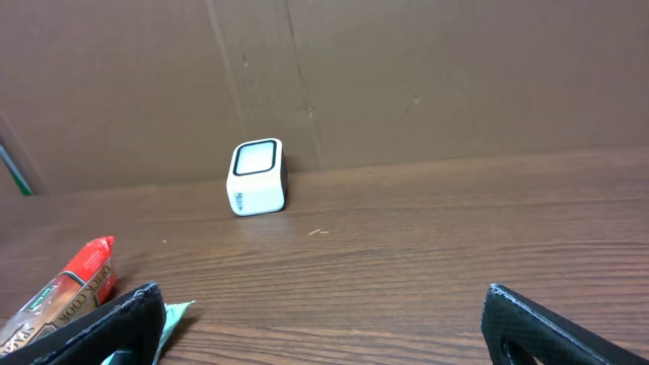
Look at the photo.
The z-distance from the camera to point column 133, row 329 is 8 cm.
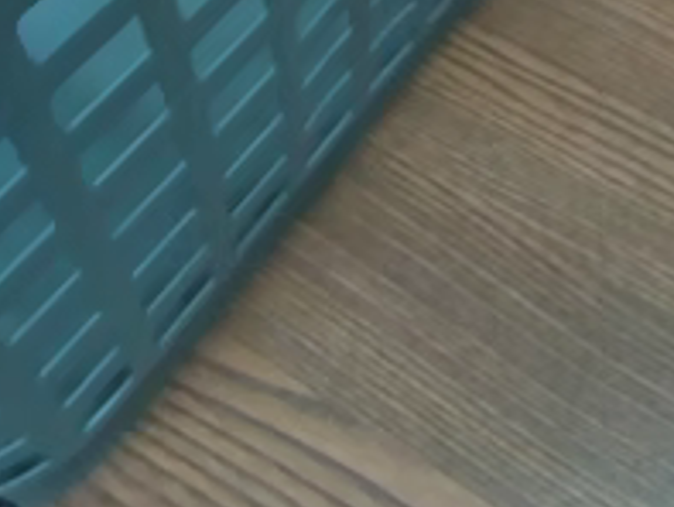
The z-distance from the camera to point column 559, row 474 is 36 cm.
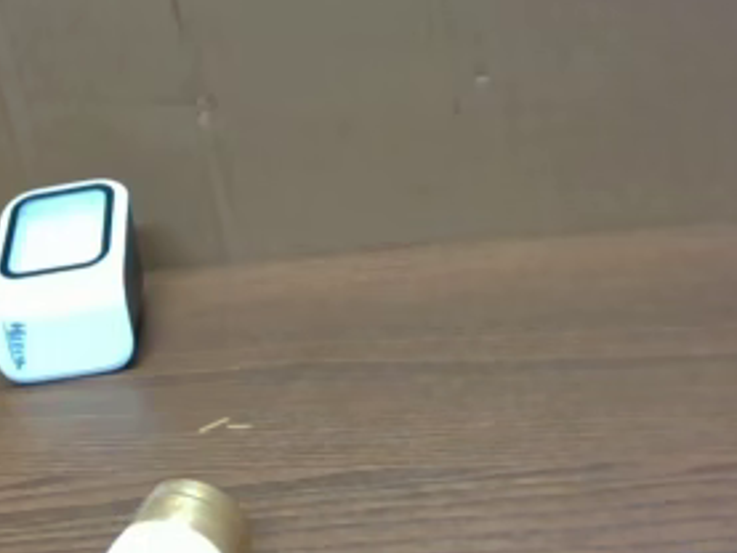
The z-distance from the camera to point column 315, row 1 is 57 cm.
